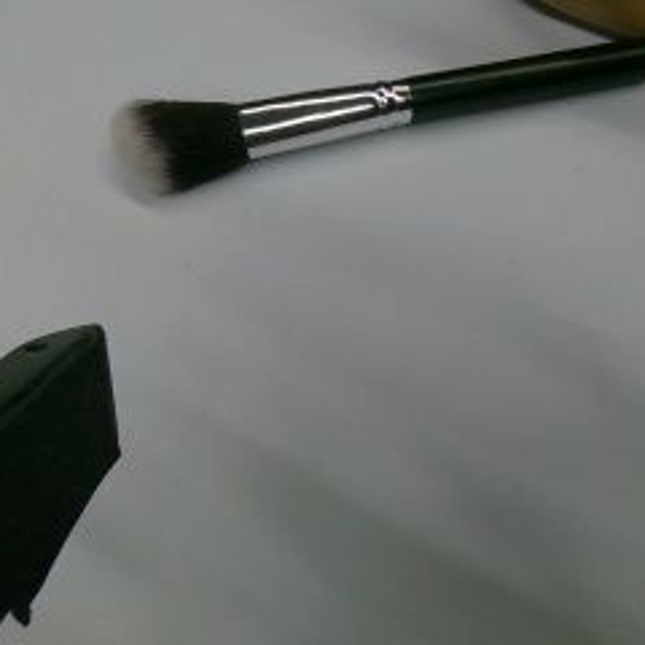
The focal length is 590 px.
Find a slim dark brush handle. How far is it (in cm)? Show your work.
Position in the image: (520, 81)
Opposite edges: (531, 56), (539, 101)
Size in pixels = √((539 - 531)² + (101 - 56)²) = 46 px
Actual size ≈ 1.2 cm
Depth = focal length × actual size / size in pixels = 590 × 1.2 / 46 = 15.4 cm
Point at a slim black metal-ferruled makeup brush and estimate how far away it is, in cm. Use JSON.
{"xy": [184, 141], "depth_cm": 14.9}
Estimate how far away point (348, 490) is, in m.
0.129
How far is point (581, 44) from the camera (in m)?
0.175
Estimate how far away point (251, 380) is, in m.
0.139
